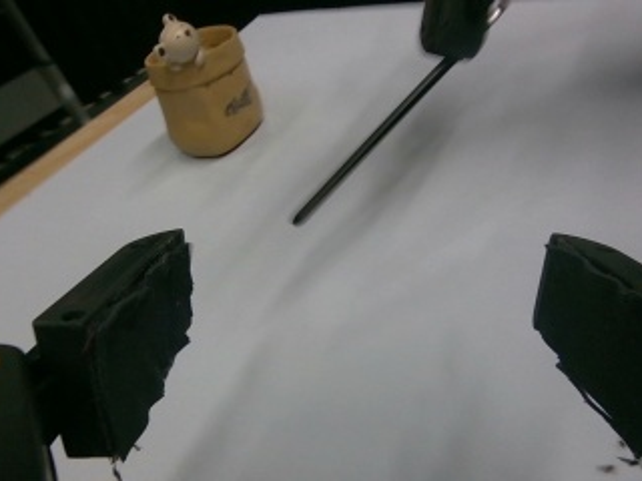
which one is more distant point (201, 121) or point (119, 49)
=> point (119, 49)
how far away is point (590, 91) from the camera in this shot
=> about 31.6 centimeters
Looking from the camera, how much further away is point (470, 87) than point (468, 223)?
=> about 10.5 centimeters
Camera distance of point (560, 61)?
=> about 35.2 centimeters
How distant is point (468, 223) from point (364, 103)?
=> about 17.1 centimeters
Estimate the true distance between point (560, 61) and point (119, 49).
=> about 218.4 centimeters
